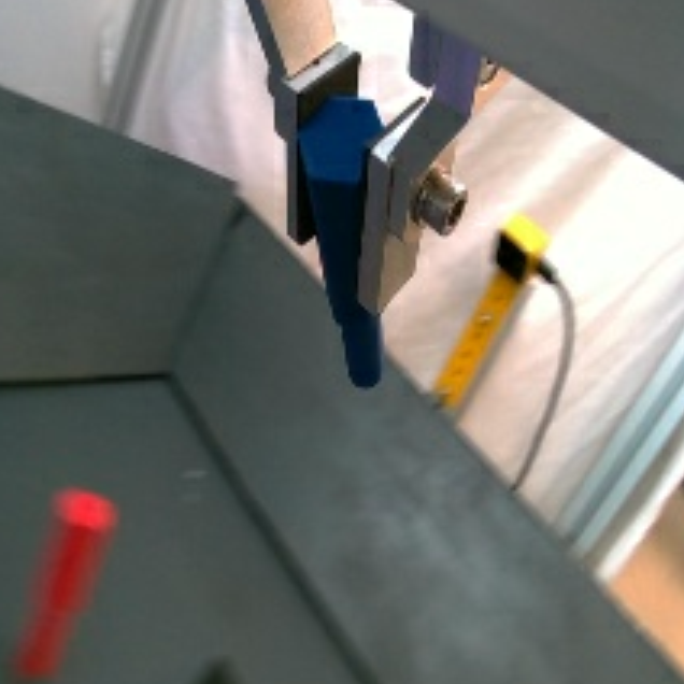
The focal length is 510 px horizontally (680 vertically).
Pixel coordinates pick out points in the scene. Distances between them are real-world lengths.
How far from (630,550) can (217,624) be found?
0.407 meters

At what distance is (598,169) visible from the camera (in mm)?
561

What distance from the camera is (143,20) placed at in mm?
904

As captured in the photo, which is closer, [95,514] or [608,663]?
[95,514]

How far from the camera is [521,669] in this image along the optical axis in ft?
1.466

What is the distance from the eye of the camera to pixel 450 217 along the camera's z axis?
10.7 cm

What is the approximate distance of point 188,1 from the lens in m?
0.863

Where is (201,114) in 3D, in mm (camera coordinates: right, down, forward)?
(-228, -276, 809)

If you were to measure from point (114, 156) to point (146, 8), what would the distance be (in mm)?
485

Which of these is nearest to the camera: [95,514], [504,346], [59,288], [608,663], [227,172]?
[95,514]

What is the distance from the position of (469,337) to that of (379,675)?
291 mm

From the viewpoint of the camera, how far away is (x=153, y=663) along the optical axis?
0.347 m

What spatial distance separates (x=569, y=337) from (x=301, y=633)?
36.0 centimetres

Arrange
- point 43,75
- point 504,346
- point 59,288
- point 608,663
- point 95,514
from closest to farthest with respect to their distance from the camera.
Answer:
point 95,514
point 608,663
point 59,288
point 504,346
point 43,75

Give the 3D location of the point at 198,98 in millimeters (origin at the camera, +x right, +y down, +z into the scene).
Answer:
(-234, -298, 812)

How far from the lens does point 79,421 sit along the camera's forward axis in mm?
466

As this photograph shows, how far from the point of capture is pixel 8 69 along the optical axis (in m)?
0.858

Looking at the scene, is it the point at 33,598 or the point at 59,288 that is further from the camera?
the point at 59,288

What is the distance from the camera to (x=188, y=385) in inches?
23.01

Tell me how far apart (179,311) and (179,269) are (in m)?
0.039

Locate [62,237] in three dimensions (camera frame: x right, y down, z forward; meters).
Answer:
(-0.278, -0.079, 0.488)

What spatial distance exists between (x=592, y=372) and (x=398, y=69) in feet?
1.261
